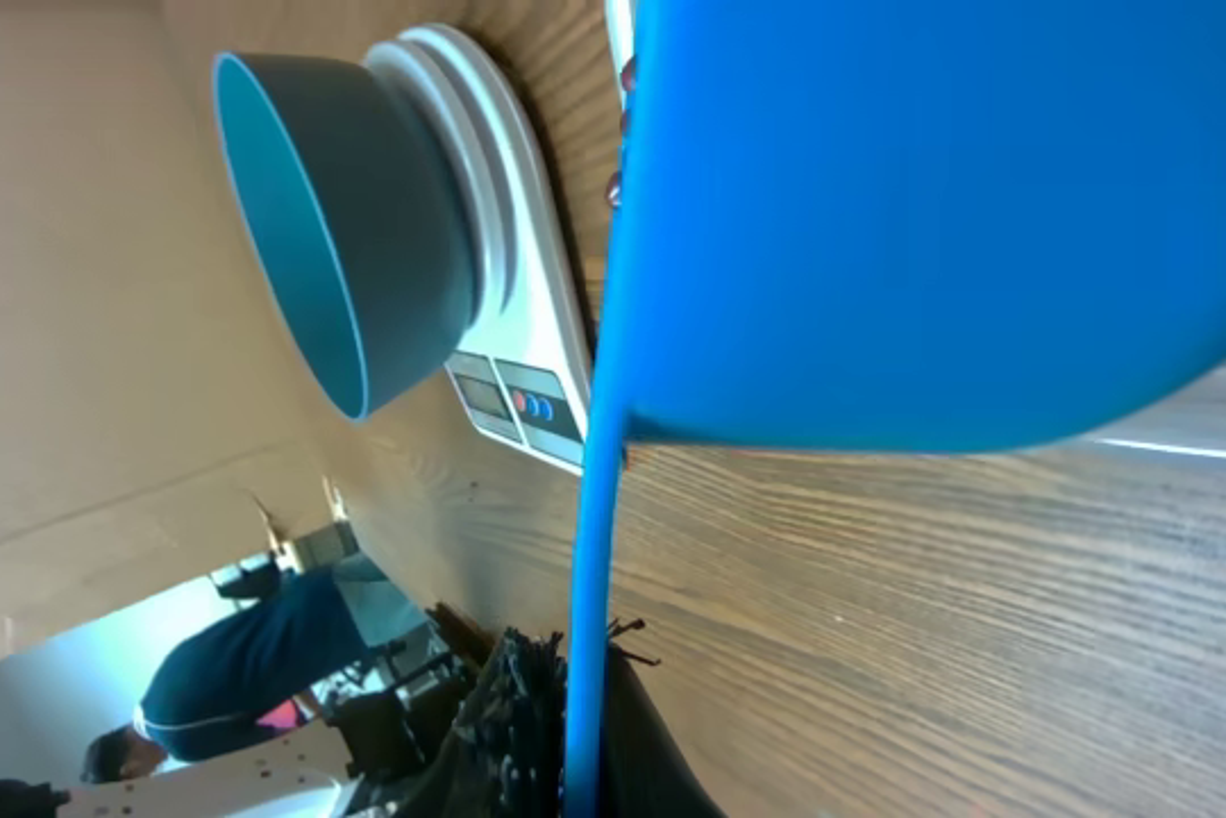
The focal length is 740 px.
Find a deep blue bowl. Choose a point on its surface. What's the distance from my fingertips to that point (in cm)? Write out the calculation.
Where the fingertips would meet: at (578, 676), depth ≈ 9.5 cm
Deep blue bowl: at (346, 194), depth ≈ 26.6 cm
Ahead = object depth - fingertip depth = 26.6 - 9.5 = 17.1 cm
Right of the fingertips ≈ -8.4 cm
Down from the fingertips ≈ -11.2 cm
Straight-line distance = sqrt(ahead^2 + right^2 + down^2) = sqrt(17.1^2 + (-8.4)^2 + (-11.2)^2) = 22.1 cm
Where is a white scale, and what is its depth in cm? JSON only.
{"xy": [518, 364], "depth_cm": 37.2}
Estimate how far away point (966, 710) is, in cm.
23.3
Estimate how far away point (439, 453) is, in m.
0.618
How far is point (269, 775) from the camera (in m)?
0.552
